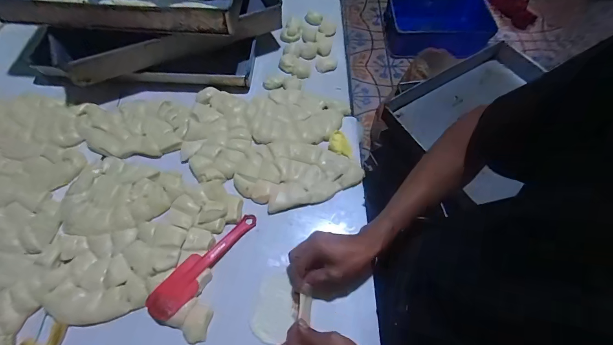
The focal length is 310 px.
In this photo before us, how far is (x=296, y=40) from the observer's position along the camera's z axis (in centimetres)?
76.3

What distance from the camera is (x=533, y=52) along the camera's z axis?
7.057 feet

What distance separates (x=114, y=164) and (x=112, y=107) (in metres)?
0.154

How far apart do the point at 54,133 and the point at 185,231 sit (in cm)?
35.1

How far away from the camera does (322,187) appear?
1.835ft

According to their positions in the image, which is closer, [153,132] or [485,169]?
[485,169]

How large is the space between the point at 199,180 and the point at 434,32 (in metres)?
2.063

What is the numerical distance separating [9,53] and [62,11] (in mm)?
249

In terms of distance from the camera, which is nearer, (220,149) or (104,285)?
(104,285)

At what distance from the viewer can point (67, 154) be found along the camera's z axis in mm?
580

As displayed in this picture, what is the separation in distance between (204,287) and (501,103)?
486 mm

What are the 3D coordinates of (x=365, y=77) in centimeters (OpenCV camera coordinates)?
(36.9, -59.6, 193.4)

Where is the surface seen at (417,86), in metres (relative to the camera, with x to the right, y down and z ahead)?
(0.308, -0.239, 0.856)

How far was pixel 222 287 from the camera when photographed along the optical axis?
1.546ft

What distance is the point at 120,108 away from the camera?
641 mm

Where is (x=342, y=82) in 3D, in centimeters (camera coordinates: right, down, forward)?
(8.1, -20.5, 70.4)

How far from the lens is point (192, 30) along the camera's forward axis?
595 mm

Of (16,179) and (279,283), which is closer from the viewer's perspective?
(279,283)

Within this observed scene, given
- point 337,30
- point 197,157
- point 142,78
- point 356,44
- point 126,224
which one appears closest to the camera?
point 126,224

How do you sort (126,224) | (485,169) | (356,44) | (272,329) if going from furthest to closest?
(356,44)
(126,224)
(272,329)
(485,169)

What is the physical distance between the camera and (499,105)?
0.386 metres

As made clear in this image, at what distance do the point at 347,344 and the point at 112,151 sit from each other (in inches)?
21.08

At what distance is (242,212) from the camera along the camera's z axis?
53.6 cm
